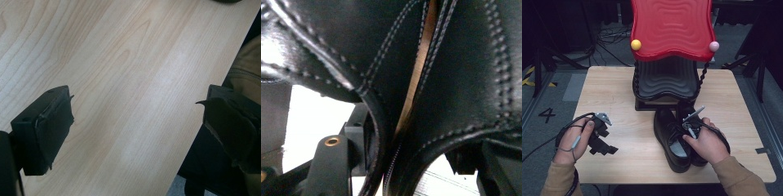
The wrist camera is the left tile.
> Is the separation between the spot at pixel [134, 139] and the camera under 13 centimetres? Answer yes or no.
No.
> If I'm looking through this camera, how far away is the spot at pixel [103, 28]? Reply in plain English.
Looks like 20.7 centimetres.
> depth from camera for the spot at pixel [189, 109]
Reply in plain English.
The depth is 22.3 centimetres.
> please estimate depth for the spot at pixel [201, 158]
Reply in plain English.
Close to 31.6 centimetres.
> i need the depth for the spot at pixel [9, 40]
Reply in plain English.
18.1 centimetres.
